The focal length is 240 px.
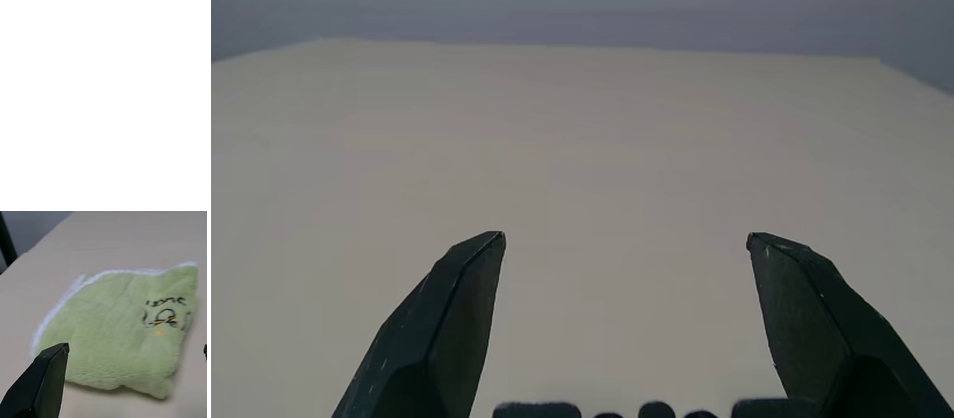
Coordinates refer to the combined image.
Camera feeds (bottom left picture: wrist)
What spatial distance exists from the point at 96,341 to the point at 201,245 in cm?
31.0

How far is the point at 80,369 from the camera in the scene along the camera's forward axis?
207 millimetres

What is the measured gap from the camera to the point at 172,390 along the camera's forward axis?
0.192 metres

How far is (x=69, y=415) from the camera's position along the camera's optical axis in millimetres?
189

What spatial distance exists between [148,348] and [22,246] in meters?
1.622

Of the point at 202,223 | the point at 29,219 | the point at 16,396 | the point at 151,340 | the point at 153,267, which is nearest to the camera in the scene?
the point at 16,396

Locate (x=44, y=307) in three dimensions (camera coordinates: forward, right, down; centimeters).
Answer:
(32.9, -7.9, -0.9)

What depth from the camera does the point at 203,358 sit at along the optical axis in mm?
214

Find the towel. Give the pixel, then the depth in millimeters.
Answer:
[132, 329], 219 millimeters

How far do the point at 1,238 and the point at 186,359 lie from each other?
1157mm

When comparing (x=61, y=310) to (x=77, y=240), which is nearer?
(x=61, y=310)

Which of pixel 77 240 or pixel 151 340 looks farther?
pixel 77 240

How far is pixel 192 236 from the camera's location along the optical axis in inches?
18.40

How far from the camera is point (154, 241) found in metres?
0.475

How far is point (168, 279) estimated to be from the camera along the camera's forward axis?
26.0 cm

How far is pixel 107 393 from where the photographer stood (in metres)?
0.201

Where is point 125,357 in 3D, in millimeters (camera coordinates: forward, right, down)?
(196, 18, 35)

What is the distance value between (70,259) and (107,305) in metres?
0.233
